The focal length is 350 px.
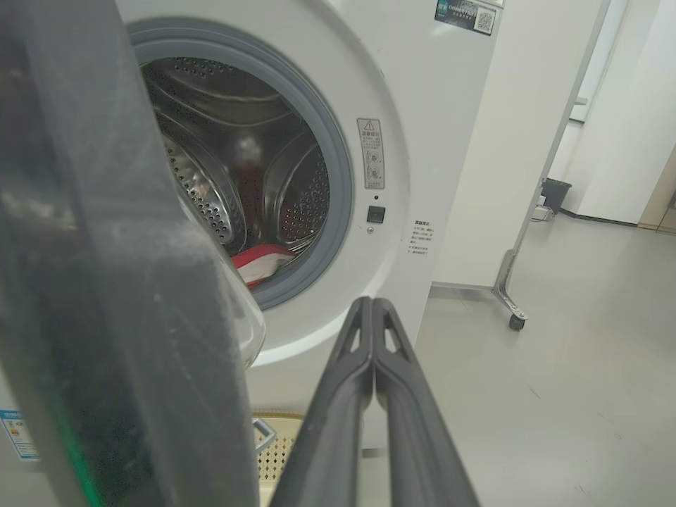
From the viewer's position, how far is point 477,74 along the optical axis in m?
0.31

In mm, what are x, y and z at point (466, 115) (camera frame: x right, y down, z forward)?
(125, -134, 322)

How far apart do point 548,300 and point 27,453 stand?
50.50 inches

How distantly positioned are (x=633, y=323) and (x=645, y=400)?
433mm

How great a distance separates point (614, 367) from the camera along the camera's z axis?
81.6 centimetres

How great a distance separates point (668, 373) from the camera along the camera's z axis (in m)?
0.83

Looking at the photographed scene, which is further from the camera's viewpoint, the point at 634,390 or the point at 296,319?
the point at 634,390

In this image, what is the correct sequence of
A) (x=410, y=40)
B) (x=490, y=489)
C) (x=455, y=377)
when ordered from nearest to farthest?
(x=410, y=40), (x=490, y=489), (x=455, y=377)

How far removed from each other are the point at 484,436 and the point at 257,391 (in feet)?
1.40

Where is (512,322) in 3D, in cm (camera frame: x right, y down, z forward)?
(48.2, 19.0, 91.5)

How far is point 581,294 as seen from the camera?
118.7 cm

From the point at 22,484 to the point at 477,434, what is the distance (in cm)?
67.6

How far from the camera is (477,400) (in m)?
0.68

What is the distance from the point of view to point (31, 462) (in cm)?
45.3

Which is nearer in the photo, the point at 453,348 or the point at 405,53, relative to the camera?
the point at 405,53

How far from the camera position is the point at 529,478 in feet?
1.78

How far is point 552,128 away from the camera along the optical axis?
0.76 m

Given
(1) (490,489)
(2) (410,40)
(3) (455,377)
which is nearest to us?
(2) (410,40)

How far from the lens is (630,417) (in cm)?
66.8

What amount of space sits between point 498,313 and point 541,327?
0.403 ft

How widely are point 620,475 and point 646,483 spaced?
0.146 feet

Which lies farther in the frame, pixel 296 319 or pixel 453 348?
pixel 453 348

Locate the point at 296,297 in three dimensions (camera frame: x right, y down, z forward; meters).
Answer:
(-0.043, 0.047, 0.372)
